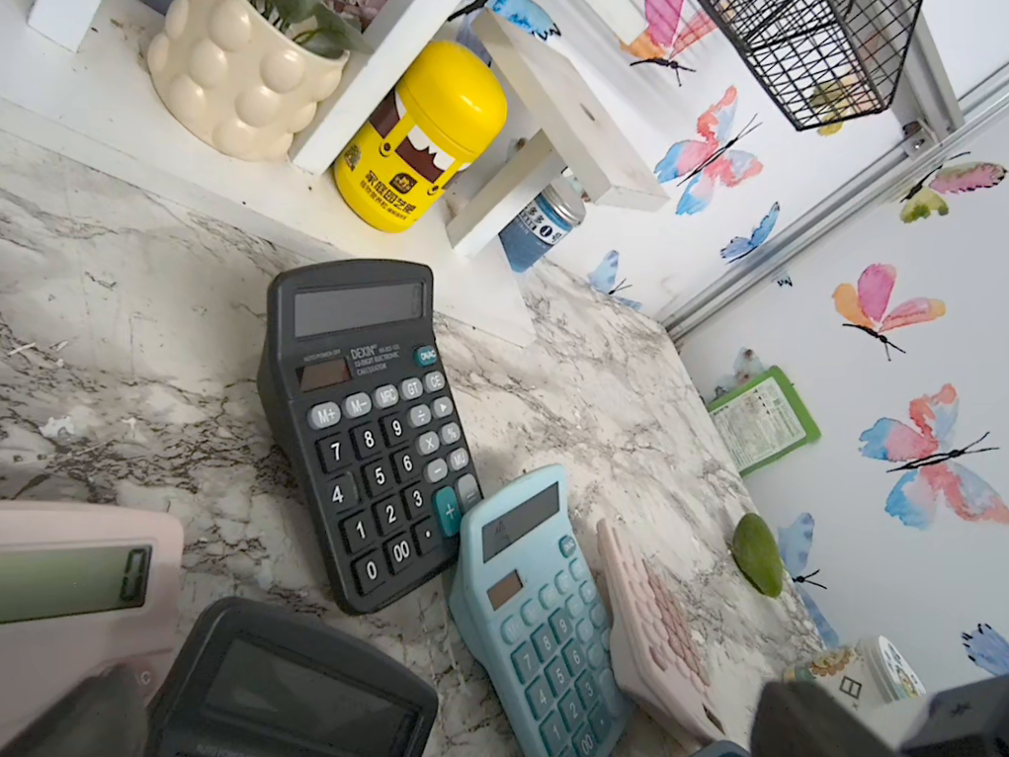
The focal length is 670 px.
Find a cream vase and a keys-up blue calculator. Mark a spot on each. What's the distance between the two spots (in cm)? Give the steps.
Cream vase: at (241, 85), depth ~ 37.1 cm
Keys-up blue calculator: at (525, 600), depth ~ 36.2 cm
Offset across the image ~ 30.8 cm
Depth offset = 37.1 - 36.2 = 0.9 cm
Straight-line distance = sqrt(offset across the image**2 + depth offset**2) = sqrt(30.8**2 + 0.9**2) = 30.8 cm
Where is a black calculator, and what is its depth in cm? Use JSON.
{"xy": [353, 381], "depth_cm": 31.7}
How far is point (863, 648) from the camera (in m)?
0.553
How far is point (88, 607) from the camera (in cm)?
20.3
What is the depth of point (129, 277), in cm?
32.3
